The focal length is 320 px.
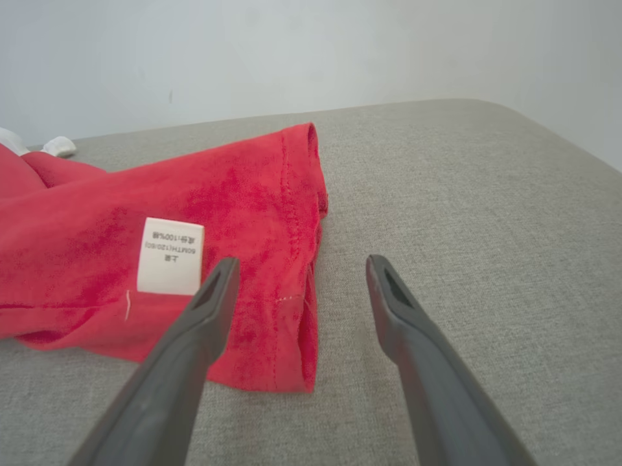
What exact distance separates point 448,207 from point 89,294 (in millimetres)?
216

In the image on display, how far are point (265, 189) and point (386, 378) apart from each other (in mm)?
104

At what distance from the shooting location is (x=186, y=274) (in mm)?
136

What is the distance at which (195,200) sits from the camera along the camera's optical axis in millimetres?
154

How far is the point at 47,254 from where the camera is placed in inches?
5.55

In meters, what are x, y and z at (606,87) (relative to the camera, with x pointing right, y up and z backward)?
(0.553, 0.275, -0.582)

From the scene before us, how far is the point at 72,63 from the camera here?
0.50 metres

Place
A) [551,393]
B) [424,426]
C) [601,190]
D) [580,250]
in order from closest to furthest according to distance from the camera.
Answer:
[424,426], [551,393], [580,250], [601,190]

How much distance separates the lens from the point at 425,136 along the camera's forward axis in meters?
0.32

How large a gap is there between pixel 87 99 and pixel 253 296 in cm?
57.7

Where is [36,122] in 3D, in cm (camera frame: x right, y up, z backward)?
(-46.7, 18.9, -54.3)

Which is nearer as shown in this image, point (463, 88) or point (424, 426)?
point (424, 426)

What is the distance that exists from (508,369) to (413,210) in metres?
0.12

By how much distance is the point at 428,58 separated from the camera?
0.55 m

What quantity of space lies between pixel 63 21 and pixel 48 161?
1.201 ft

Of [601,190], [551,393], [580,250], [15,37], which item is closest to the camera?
[551,393]

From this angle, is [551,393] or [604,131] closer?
[551,393]

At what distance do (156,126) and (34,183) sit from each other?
14.71 inches

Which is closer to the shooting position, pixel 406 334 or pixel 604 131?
pixel 406 334

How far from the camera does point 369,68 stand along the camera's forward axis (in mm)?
546

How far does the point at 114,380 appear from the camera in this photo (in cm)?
14.0

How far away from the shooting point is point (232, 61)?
1.723 ft

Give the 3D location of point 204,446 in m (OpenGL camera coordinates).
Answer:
(-0.043, -0.086, -0.120)
